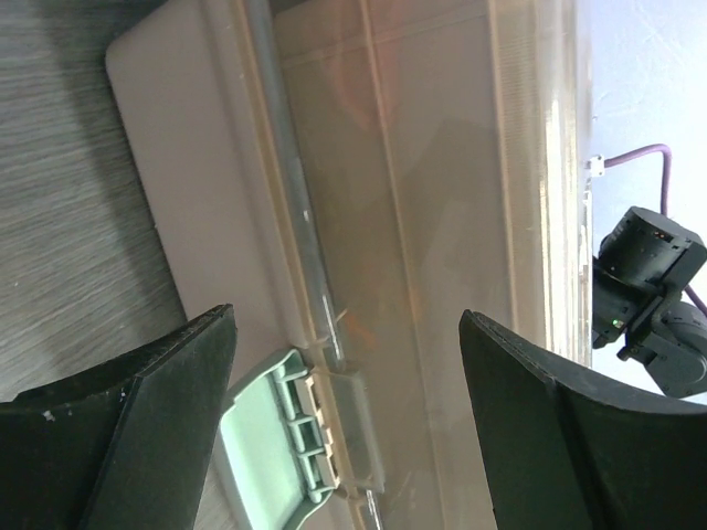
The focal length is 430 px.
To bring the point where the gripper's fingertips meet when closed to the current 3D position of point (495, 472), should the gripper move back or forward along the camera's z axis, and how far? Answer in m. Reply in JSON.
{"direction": "back", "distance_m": 0.037}

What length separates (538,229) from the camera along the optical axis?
0.155 meters

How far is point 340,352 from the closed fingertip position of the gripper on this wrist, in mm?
61

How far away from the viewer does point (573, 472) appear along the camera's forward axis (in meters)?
0.073

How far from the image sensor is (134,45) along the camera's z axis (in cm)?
19.3

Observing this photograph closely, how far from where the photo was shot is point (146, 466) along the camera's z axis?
0.278 feet

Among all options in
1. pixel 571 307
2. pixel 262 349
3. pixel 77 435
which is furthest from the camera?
pixel 262 349

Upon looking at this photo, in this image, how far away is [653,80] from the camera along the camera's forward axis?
0.545 meters

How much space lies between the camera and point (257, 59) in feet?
0.531

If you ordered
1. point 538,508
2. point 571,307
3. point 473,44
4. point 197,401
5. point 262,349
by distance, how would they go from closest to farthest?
1. point 538,508
2. point 197,401
3. point 473,44
4. point 571,307
5. point 262,349

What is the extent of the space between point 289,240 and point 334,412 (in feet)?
0.288

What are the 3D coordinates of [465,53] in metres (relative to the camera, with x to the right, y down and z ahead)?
(0.037, -0.071, 0.142)

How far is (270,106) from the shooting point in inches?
6.61

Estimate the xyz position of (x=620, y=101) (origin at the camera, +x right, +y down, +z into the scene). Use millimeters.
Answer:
(354, -221, 570)

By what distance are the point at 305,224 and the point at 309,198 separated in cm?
1.2

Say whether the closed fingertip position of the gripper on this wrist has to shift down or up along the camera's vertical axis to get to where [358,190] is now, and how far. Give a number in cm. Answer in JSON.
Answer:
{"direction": "up", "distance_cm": 5.0}

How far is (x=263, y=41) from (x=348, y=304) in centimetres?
11.8

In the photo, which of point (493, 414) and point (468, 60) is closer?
point (493, 414)

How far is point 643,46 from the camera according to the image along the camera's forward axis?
1.752ft

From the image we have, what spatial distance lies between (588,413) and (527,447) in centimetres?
2.8

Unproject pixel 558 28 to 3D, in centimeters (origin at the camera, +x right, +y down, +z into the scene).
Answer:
(6.2, -7.2, 12.9)

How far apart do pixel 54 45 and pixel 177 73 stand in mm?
68

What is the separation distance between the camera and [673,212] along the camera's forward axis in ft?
1.967

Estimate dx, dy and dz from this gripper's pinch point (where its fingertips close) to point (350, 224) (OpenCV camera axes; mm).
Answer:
(1, -36, 46)

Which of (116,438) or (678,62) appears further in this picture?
(678,62)

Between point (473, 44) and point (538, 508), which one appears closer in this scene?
point (538, 508)

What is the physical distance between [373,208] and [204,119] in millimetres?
82
